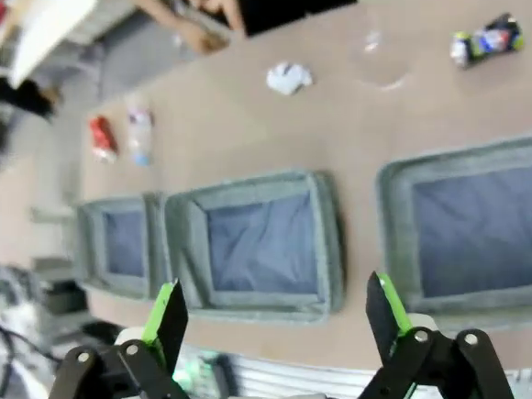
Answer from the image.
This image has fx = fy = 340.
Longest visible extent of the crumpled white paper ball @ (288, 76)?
around 7.6 cm
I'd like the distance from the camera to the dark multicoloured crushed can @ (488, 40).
Depth: 33.8 cm.
